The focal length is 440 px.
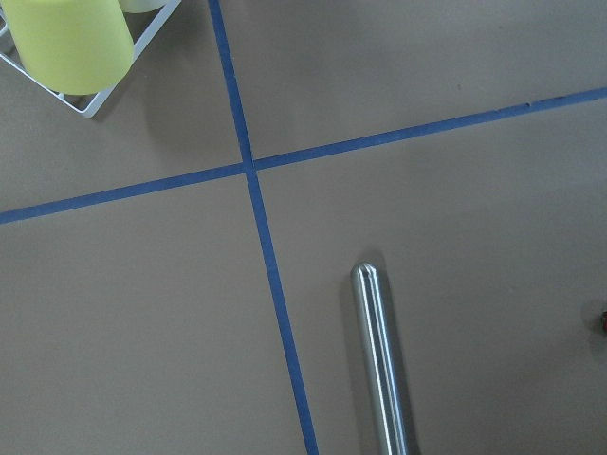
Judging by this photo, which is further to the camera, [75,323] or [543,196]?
[543,196]

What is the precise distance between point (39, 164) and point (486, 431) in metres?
0.455

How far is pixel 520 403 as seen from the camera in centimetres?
38.8

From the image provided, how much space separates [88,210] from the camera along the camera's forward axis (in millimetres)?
384

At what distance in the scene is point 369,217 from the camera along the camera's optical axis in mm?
395

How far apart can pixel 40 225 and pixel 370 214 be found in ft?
0.945

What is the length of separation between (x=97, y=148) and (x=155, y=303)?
146 mm

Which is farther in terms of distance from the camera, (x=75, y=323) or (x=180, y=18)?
(x=180, y=18)

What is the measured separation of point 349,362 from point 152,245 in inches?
7.87

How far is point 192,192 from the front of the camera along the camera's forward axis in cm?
38.9

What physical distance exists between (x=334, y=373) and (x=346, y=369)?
0.011 meters

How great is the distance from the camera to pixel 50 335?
0.374 m

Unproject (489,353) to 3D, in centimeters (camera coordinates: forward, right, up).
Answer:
(39.0, 16.4, -10.9)

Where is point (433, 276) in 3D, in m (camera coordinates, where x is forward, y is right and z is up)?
(0.393, 0.116, -0.041)

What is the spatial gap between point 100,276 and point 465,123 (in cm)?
35.3

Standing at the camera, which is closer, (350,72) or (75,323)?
(75,323)

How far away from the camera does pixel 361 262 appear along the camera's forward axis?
39.1 cm

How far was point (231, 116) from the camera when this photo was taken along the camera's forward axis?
0.396 m

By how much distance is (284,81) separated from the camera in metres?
0.401

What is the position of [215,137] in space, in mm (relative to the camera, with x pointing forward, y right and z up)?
(394, -79, 82)

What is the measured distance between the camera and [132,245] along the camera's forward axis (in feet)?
1.257
